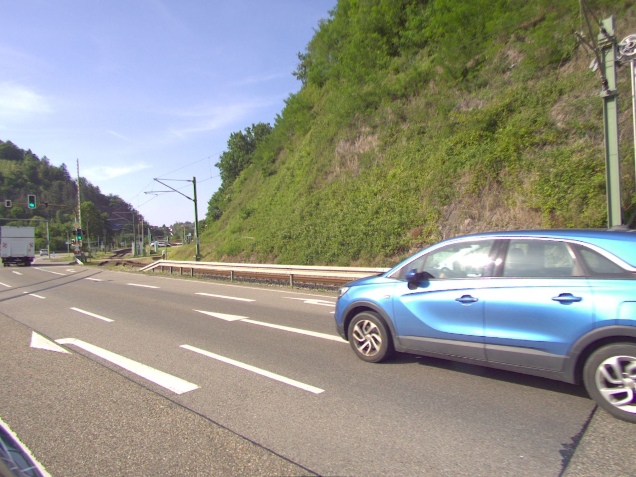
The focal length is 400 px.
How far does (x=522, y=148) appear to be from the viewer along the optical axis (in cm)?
1637

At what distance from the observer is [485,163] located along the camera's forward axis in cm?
1659

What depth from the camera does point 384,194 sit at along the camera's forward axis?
839 inches

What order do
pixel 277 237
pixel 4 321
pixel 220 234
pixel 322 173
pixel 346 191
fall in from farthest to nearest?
pixel 220 234, pixel 322 173, pixel 277 237, pixel 346 191, pixel 4 321

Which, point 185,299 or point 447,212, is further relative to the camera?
point 447,212

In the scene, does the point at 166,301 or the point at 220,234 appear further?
the point at 220,234

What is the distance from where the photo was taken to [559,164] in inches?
586

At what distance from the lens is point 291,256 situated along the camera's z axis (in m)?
24.3

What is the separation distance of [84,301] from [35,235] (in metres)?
31.4

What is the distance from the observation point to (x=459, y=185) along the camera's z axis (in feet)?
57.7

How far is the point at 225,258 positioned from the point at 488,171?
20.7 meters

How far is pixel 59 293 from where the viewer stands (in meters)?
15.3

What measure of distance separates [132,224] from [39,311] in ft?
195

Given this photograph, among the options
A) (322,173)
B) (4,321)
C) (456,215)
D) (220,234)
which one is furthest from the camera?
(220,234)

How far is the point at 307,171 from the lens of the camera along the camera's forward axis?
33.4 m

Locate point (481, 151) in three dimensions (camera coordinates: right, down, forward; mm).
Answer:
(7248, -3740, 17652)

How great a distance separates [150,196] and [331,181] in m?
15.6

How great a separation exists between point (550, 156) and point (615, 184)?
3901 mm

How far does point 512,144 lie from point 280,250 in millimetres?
14240

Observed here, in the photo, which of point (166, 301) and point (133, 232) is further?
point (133, 232)

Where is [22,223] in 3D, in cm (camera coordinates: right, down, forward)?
(-4452, -215, 5889)

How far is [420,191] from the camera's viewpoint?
19.8 metres

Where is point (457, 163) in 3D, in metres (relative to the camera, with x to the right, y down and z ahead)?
(6.44, -3.39, 18.41)
